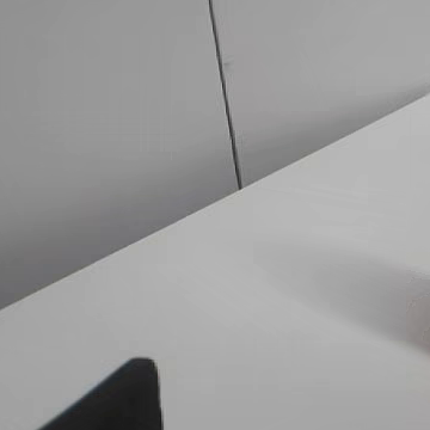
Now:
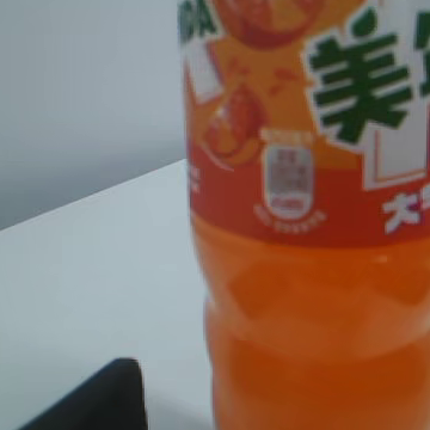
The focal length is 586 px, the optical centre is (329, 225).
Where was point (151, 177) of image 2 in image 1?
[365, 134]
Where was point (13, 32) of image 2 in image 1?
[272, 27]
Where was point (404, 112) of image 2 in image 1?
out of view
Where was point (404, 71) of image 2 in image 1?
out of view
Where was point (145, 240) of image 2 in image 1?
[380, 181]
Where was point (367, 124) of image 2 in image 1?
out of view
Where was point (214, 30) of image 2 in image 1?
out of view
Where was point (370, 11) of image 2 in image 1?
out of view
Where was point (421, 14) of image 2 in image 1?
out of view
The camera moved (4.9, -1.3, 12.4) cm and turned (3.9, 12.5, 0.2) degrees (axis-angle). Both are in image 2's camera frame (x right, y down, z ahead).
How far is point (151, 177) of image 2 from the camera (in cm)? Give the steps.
Match in image 1: (365, 134)
Lens distortion: small
Without the rotation = (365, 134) rotated by (-3.9, -12.5, -0.2) degrees = (236, 174)
Shift in x = 236 - 151 = 85 px
Pixels from centre = 236 - 329 = -93 px
Depth = (focal length * move right - pixels from centre * move ahead) / shift = (586 * 4.9 - (-93) * 12.4) / 85 = (2871.4 - (-1153.2)) / 85 = 4024.6 / 85 = 47.3 cm
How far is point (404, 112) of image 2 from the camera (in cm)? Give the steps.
Match in image 1: out of view, so can't triangulate
Estimated depth: about 9.3 cm
